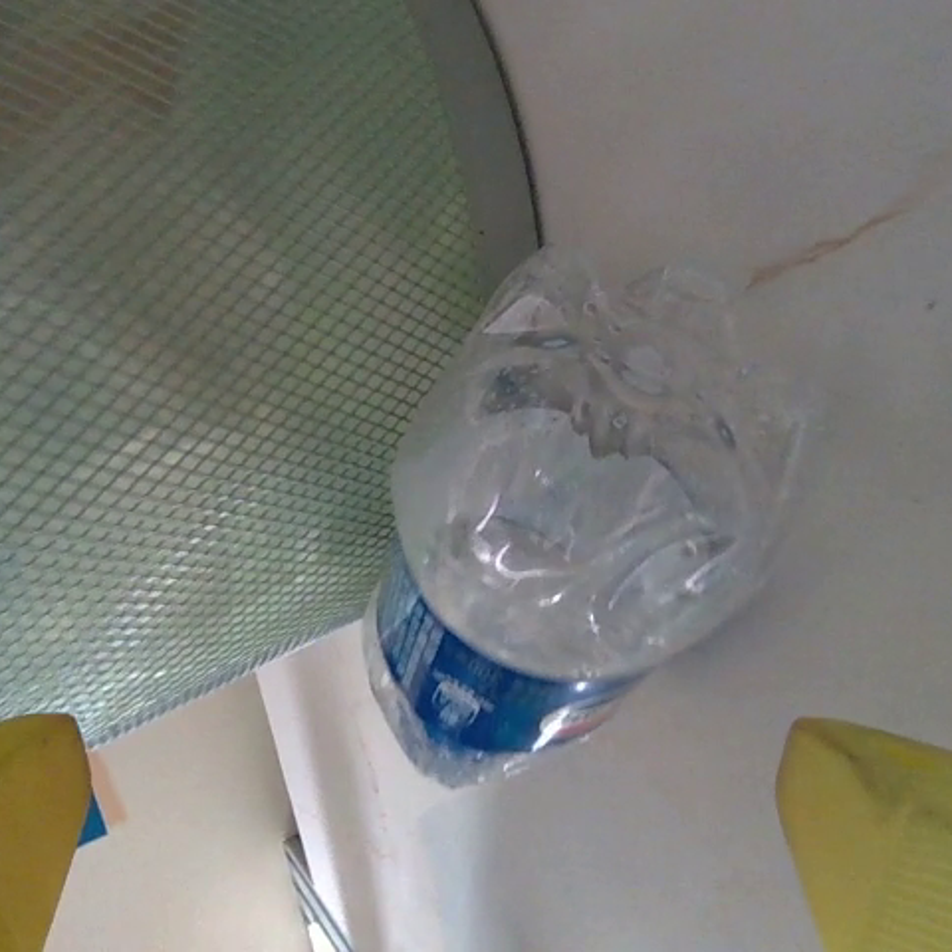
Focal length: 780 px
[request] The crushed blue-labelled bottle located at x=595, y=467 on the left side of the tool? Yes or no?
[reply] No
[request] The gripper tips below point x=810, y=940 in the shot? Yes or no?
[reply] No.
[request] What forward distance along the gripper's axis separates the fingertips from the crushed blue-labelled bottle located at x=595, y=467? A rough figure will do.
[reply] The approach-axis offset between the TCP and the crushed blue-labelled bottle located at x=595, y=467 is 0.02 meters.
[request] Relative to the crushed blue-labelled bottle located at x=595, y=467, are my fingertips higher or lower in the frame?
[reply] The fingertips are lower in the frame.
